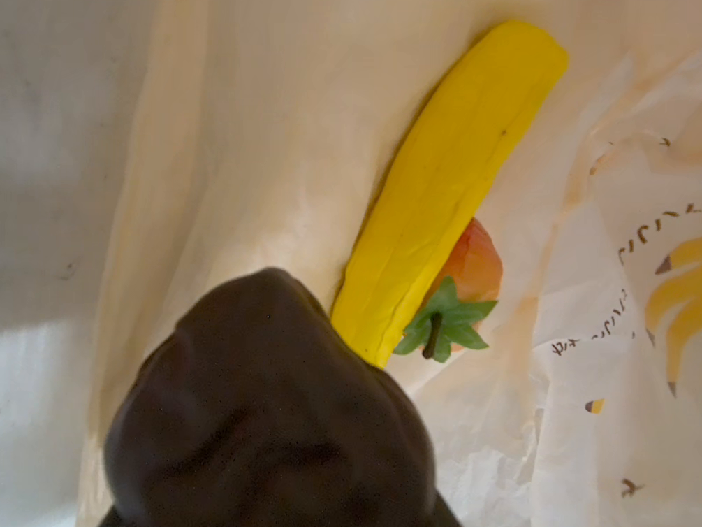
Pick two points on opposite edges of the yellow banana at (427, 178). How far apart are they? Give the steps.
Real span ≈ 3.5 cm
Endpoints: (394, 158), (476, 209)
Span in pixels = √((476 − 394)² + (209 − 158)²) = 97 px
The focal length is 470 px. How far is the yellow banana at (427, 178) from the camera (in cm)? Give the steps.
Distance = focal length × real span / span in pixels = 470 × 3.5 / 97 = 17.0 cm
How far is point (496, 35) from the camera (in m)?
0.166
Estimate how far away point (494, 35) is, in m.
0.167
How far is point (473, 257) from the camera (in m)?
0.202
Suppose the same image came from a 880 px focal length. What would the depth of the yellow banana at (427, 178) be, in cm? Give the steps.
Distance = focal length × real span / span in pixels = 880 × 3.5 / 97 = 31.8 cm
